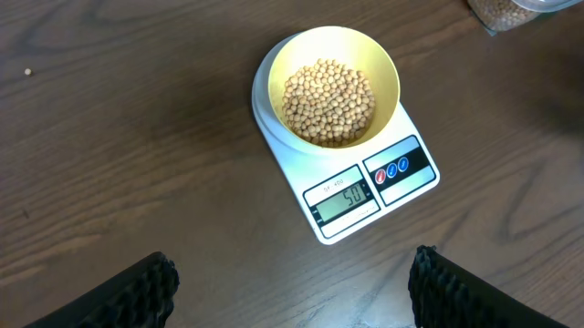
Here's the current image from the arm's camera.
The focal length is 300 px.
Q: in the tool frame, how should the end effector translate to align with the stray bean at pixel (29, 70)? (in cm) Answer in a sentence.
31.1 centimetres left and 2.0 centimetres up should do it.
What two moves in the plane normal to the approach direction would put the TCP in line with the bowl at pixel (388, 77)? (in cm) Answer in a sentence.
Jog 8.9 centimetres right and 2.3 centimetres up.
Give the horizontal offset in the image from the fingertips to the scale at pixel (301, 173). (in cm) Tell me briefly.
For the scale at pixel (301, 173): 0.8 centimetres right.
Would moving the gripper 10 centimetres in its pointing direction leave it still before the bowl at pixel (388, 77)?
Yes
Advance the TCP 14 centimetres along its approach direction: would it remain short of the scale at pixel (301, 173)?
Yes
What is the projected distance from the fingertips to the stray bean at pixel (29, 70) along the approach direction? (in cm) Tell me briefly.
28.6 centimetres.
